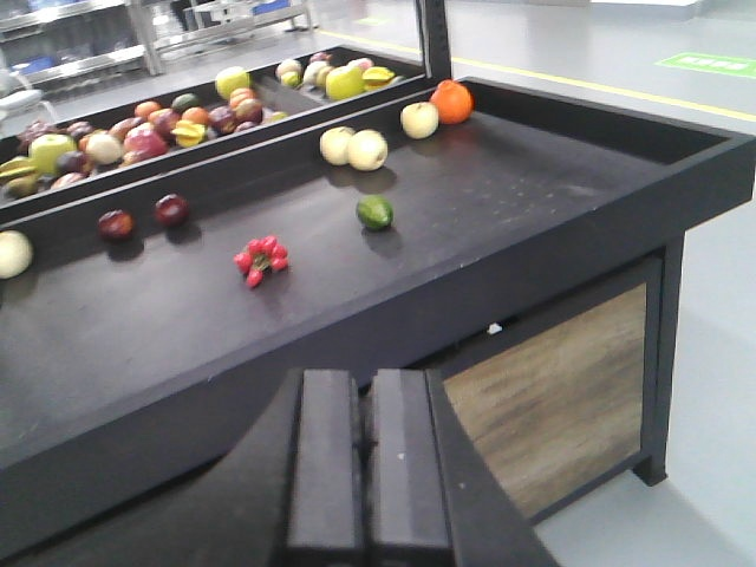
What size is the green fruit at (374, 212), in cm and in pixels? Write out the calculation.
Physical span ≈ 6.1 cm
Edge pixels: (357, 212), (392, 212)
Span in pixels = 392 - 357 = 35 px
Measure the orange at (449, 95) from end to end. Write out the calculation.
Physical span ≈ 9.8 cm
Edge pixels: (442, 81), (461, 120)
Span in pixels = sqrt((461 - 442)^2 + (120 - 81)^2) = 43 px
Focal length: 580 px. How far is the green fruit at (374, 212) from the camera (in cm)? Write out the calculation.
Depth = focal length * physical span / span in pixels = 580 * 6.1 / 35 = 101.1 cm
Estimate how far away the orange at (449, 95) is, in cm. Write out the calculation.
Depth = focal length * physical span / span in pixels = 580 * 9.8 / 43 = 132.2 cm
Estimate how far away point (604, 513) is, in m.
1.201
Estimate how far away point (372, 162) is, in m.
1.182
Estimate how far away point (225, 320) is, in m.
0.822
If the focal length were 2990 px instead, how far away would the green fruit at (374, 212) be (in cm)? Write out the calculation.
Depth = focal length * physical span / span in pixels = 2990 * 6.1 / 35 = 521.1 cm
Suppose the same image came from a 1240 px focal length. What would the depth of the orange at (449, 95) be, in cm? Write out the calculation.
Depth = focal length * physical span / span in pixels = 1240 * 9.8 / 43 = 282.6 cm
